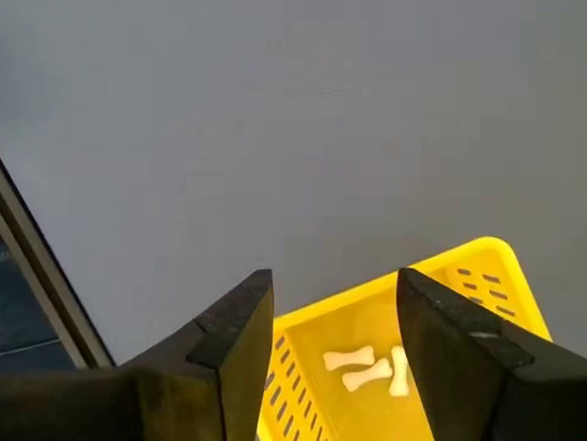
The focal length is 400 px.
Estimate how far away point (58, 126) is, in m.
0.216
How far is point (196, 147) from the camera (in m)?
0.208
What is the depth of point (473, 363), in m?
0.068
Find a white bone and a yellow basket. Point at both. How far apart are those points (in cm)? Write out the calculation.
White bone: pixel (380, 371), depth ≈ 20.0 cm
Yellow basket: pixel (312, 410), depth ≈ 19.8 cm
Gap across the image ≈ 3.9 cm
Depth gap = 20.0 - 19.8 = 0.2 cm
Total distance = √(gap across the image² + depth gap²) = √(3.9² + 0.2²) = 3.9 cm
